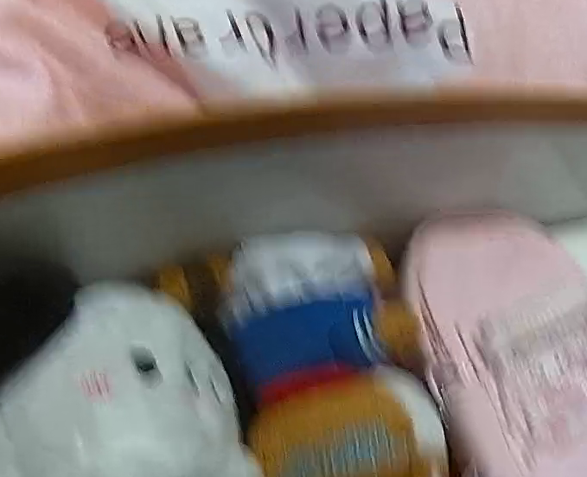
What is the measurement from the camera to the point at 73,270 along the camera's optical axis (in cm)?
16.2

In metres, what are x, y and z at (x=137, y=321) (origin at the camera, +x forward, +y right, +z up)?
(0.153, -0.038, -0.019)

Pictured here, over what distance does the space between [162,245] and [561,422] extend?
13.2 centimetres

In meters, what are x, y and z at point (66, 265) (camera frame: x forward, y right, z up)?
(0.161, -0.059, -0.005)

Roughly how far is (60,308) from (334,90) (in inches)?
6.88

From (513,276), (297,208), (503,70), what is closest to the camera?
(297,208)

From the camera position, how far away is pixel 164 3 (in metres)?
0.27

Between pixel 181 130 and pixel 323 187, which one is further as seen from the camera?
pixel 323 187

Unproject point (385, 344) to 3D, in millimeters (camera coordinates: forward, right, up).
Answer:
(180, 26, -30)

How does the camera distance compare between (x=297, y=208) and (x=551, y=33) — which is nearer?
(x=297, y=208)

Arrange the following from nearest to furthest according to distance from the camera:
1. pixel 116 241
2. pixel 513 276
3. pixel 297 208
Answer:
pixel 116 241 < pixel 297 208 < pixel 513 276

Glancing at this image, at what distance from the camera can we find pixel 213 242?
0.604 feet

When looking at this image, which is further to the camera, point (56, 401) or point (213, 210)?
point (213, 210)

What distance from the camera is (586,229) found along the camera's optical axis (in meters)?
0.28

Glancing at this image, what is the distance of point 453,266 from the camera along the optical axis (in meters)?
0.21

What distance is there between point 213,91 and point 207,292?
0.11 metres

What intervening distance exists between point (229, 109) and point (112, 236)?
45 millimetres

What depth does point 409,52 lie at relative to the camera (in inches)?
10.90

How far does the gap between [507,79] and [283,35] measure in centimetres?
10.3

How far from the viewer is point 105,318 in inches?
5.89

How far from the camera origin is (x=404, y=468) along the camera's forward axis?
0.510 ft

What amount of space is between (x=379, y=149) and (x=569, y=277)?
3.76 inches

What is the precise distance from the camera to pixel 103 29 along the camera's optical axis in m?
0.26
